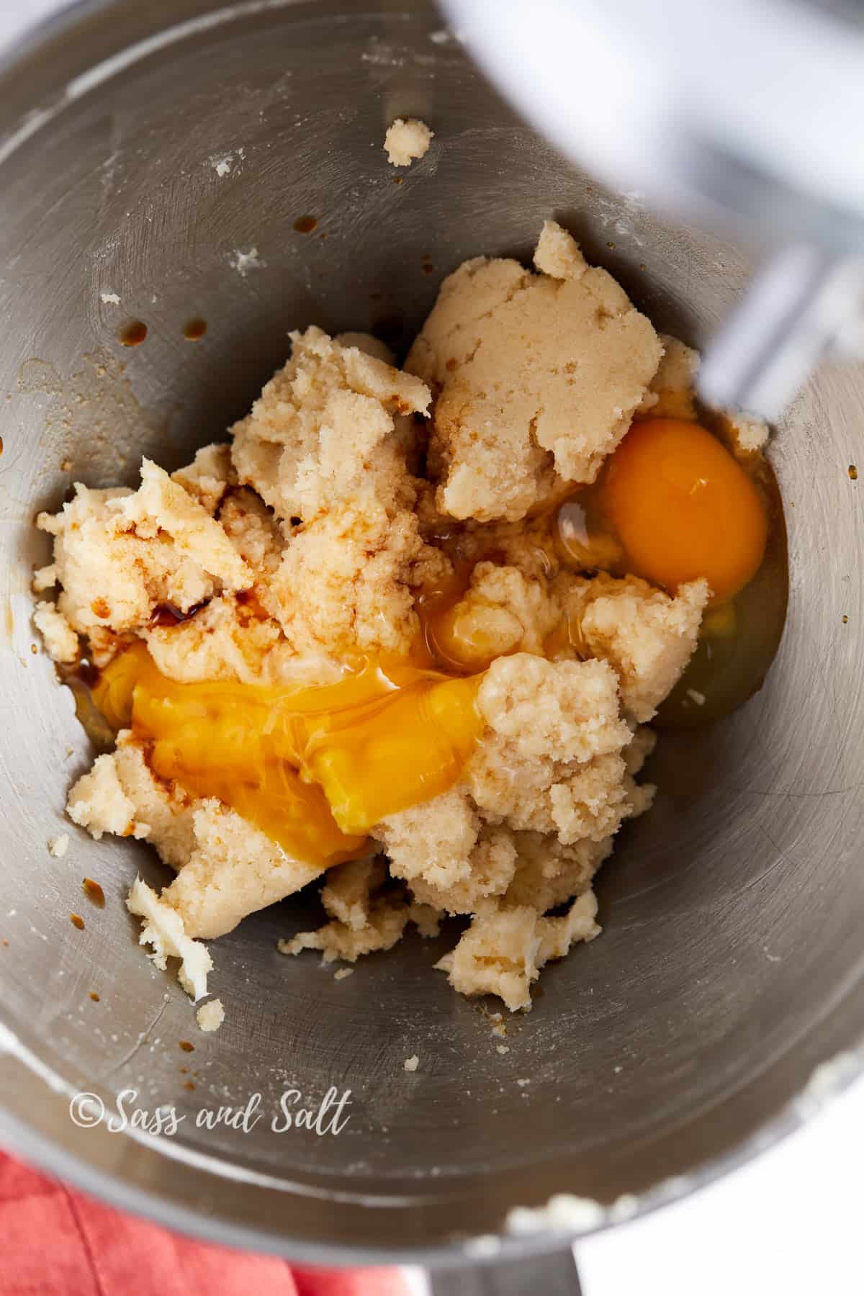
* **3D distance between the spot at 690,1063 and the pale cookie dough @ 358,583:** 12.7 cm
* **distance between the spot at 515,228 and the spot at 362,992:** 18.3 cm
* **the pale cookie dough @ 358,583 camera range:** 32.7 cm
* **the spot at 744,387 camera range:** 33.3 cm
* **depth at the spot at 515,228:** 33.7 cm
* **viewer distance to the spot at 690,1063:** 29.4 cm
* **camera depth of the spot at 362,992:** 33.1 cm
